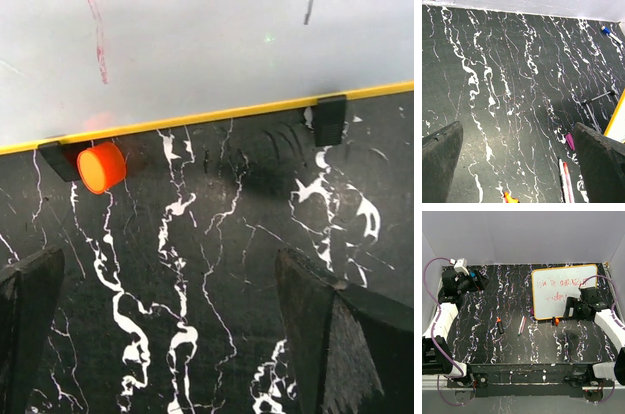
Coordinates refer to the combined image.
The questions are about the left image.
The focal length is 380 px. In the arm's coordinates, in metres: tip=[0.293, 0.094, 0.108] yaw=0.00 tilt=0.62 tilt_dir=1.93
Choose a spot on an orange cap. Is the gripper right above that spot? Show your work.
Orange cap: pixel (101, 166)
Spot straight below the gripper: (209, 196)
Error right in the image ≈ -0.057 m
Error up in the image ≈ 0.023 m
Image right, in the arm's axes = (cos(yaw), sin(yaw)) = (cos(0.00), sin(0.00)) = (1.000, 0.000)
Image up, in the arm's axes = (-sin(yaw), cos(yaw)) = (0.000, 1.000)
Move = error right × image right + error up × image up = -0.057 × (1.000, 0.000) + 0.023 × (0.000, 1.000) = (-0.057, 0.023) m
Target = tip + move = (0.293, 0.094) + (-0.057, 0.023) = (0.236, 0.117) m
Length of the move = √((-0.057)² + 0.023²) = 0.061 m
Lined up (within 0.02 m)? 0.061 ≥ 0.02, so no
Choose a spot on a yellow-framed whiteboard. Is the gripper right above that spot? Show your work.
Yellow-framed whiteboard: pixel (166, 59)
Spot straight below the gripper: (209, 196)
Error right in the image ≈ -0.006 m
Error up in the image ≈ 0.075 m
Image right, in the arm's axes = (cos(yaw), sin(yaw)) = (cos(0.00), sin(0.00)) = (1.000, 0.000)
Image up, in the arm's axes = (-sin(yaw), cos(yaw)) = (0.000, 1.000)
Move = error right × image right + error up × image up = -0.006 × (1.000, 0.000) + 0.075 × (0.000, 1.000) = (-0.006, 0.075) m
Target = tip + move = (0.293, 0.094) + (-0.006, 0.075) = (0.287, 0.169) m
Length of the move = √((-0.006)² + 0.075²) = 0.075 m
Lined up (within 0.02 m)? 0.075 ≥ 0.02, so no
